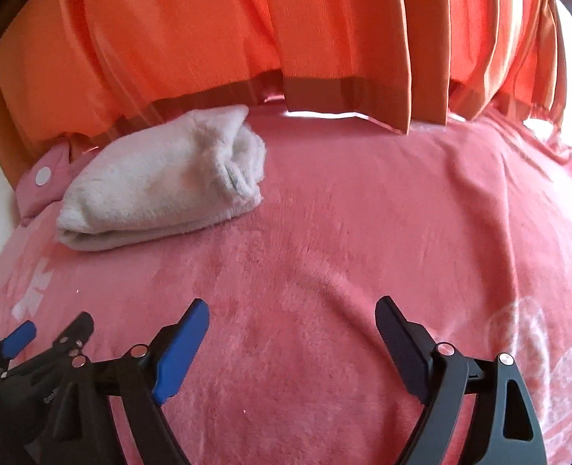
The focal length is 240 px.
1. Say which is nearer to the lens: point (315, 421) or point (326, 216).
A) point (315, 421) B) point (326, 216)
A) point (315, 421)
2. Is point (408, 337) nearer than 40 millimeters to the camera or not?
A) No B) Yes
A) No
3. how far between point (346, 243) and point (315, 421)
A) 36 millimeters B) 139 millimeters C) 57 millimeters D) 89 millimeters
B) 139 millimeters
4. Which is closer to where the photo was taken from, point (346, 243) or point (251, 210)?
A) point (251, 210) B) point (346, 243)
B) point (346, 243)
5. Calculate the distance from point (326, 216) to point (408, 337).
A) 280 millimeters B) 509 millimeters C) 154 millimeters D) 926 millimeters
C) 154 millimeters
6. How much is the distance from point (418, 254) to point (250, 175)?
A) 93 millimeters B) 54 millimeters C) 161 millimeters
C) 161 millimeters
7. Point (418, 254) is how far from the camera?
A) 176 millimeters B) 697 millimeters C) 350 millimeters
A) 176 millimeters
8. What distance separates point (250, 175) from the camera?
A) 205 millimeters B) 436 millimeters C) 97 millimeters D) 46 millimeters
A) 205 millimeters
